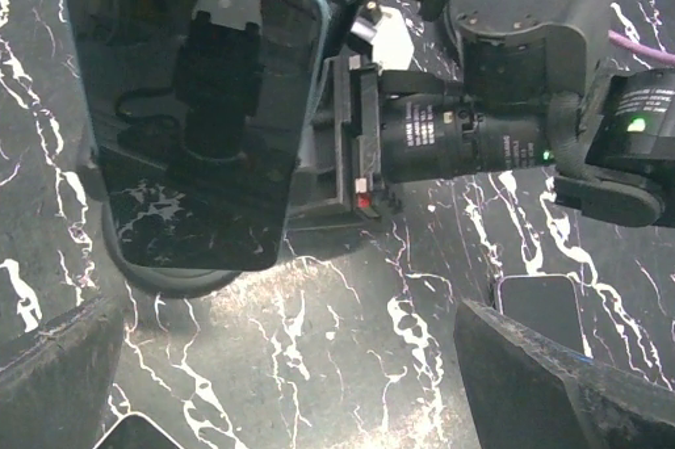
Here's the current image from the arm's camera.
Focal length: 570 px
the dark phone at (540, 305) from gripper fingertips: 0.371 metres
